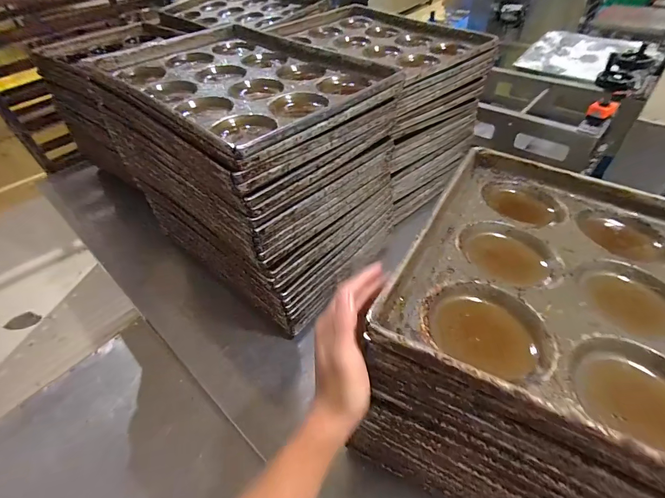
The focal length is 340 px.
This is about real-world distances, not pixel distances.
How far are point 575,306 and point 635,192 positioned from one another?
0.231 meters

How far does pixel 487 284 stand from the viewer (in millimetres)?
330

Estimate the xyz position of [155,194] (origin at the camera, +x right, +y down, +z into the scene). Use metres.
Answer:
(-0.428, -0.133, 0.815)

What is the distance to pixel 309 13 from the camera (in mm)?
1137

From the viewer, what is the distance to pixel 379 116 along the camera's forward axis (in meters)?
0.625

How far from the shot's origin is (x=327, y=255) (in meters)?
0.699

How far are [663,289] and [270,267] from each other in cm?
51.0

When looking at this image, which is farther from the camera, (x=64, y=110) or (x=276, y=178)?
(x=64, y=110)

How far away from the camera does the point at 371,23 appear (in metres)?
1.049

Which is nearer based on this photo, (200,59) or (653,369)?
(653,369)

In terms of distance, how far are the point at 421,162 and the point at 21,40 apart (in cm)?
182.6

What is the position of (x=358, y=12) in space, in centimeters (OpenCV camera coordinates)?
(8.5, -76.9, 109.6)

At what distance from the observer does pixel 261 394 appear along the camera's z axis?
709 millimetres

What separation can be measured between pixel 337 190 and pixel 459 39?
61.2 centimetres

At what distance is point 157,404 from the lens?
710 millimetres

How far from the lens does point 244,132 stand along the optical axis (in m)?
0.536

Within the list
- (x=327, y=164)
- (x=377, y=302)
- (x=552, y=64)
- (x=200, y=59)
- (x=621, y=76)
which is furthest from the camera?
(x=552, y=64)

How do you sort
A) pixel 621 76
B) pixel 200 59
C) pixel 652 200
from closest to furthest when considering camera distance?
pixel 652 200 < pixel 200 59 < pixel 621 76

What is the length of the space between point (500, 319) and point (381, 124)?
453 mm

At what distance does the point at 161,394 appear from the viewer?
720 millimetres

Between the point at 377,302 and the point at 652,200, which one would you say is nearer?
the point at 377,302

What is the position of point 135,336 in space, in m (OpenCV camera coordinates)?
(-0.482, 0.214, 0.824)

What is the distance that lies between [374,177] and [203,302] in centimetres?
62.7
